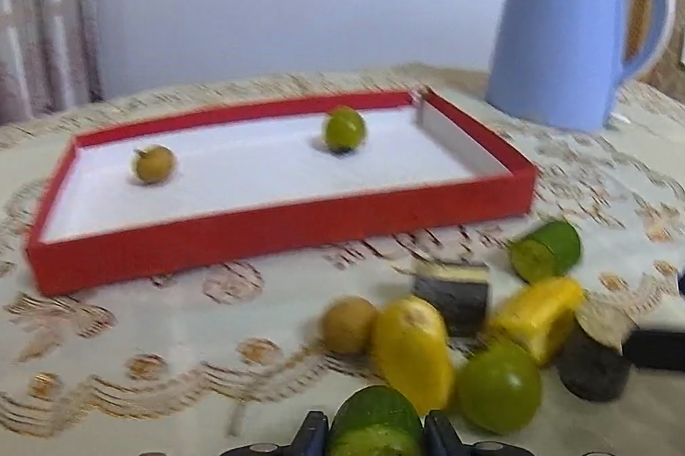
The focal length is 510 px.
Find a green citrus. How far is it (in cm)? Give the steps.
Position in the image: (498, 385)
Endpoints: (464, 415), (536, 364)
Apparent span = √((536 - 464)² + (415 - 364)²) = 88 px
Actual span ≈ 3.4 cm
Distance = focal length × actual span / apparent span = 510 × 3.4 / 88 = 19.7 cm
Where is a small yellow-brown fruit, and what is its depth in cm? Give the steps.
Position in the image: (347, 321)
Endpoints: (339, 354), (354, 296)
Apparent span = √((354 - 339)² + (354 - 296)²) = 60 px
Actual span ≈ 2.6 cm
Distance = focal length × actual span / apparent span = 510 × 2.6 / 60 = 22.1 cm
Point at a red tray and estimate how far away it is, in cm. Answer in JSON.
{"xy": [253, 187], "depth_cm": 34.5}
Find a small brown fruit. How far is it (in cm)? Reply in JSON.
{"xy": [151, 165], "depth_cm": 32.9}
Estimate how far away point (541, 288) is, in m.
0.23
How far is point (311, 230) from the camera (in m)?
0.28
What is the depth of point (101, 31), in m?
1.04
